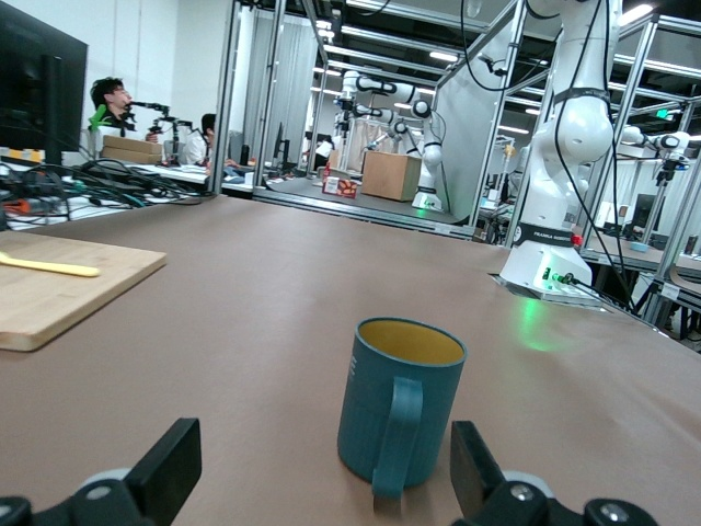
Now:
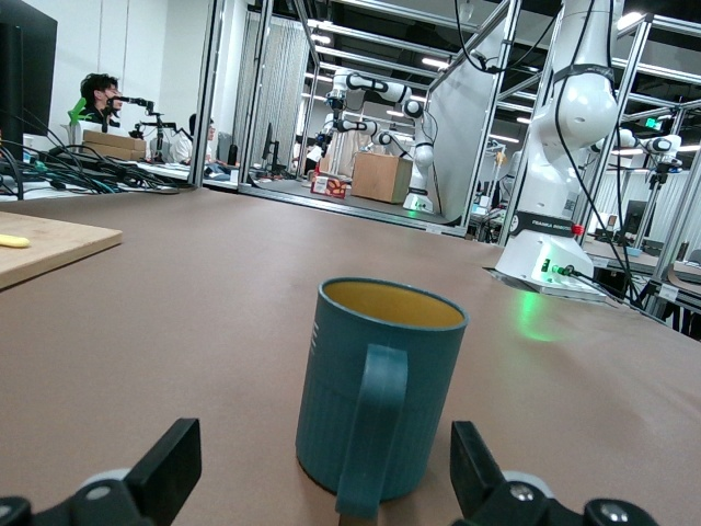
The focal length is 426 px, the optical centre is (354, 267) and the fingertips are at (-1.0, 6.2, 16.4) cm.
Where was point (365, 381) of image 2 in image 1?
[393, 406]
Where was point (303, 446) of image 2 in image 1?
[344, 448]
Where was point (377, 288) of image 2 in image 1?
[398, 325]
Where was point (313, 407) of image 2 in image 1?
[353, 419]
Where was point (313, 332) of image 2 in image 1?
[352, 363]
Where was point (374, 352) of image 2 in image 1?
[398, 383]
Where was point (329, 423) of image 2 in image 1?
[365, 432]
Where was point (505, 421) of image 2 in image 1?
[500, 422]
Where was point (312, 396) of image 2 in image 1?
[352, 411]
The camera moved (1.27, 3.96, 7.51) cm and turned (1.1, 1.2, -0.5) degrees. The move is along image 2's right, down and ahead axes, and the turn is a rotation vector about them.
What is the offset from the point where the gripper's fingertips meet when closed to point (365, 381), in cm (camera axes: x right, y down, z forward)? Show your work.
In image 1: (393, 406)
Lens distortion: small
Corrected for the turn = (393, 406) rotated by (-1.1, -1.2, 0.5) degrees = (383, 415)
Parallax in y = 415 - 381 = 34 px
Pixels from centre = 415 - 267 = 148 px
Depth = (focal length × move down - pixels from centre × move ahead) / parallax = (426 × 3.96 - 148 × 7.51) / 34 = (1686.96 - 1111.48) / 34 = 575.48 / 34 = 16.9 cm
Right of the camera = (x - centre x) × depth / focal length = (365 - 354) × 16.9 / 426 = 0.4 cm
Down from the camera = (y - centre y) × depth / focal length = (381 - 267) × 16.9 / 426 = 4.5 cm
From the fingertips = (right, down, depth) - fingertips = (0.4, 4.5, 16.9) - (-1.0, 6.2, 16.4) = (1.4, -1.7, 0.5) cm
If I closed now, would that point be between the fingertips? maybe
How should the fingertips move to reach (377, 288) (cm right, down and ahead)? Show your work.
In image 1: (398, 325)
Lens distortion: small
Corrected for the turn = (398, 325) rotated by (-1.1, -1.2, 0.5) degrees = (389, 334)
Parallax in y = 334 - 288 = 46 px
Pixels from centre = 334 - 267 = 67 px
Depth = (focal length × move down - pixels from centre × move ahead) / parallax = (426 × 3.96 - 67 × 7.51) / 46 = (1686.96 - 503.17) / 46 = 1183.79 / 46 = 25.7 cm
Right of the camera = (x - centre x) × depth / focal length = (377 - 354) × 25.7 / 426 = 1.4 cm
Down from the camera = (y - centre y) × depth / focal length = (288 - 267) × 25.7 / 426 = 1.3 cm
From the fingertips = (right, down, depth) - fingertips = (1.4, 1.3, 25.7) - (-1.0, 6.2, 16.4) = (2.4, -4.9, 9.3) cm
If I closed now, would that point be between the fingertips? no
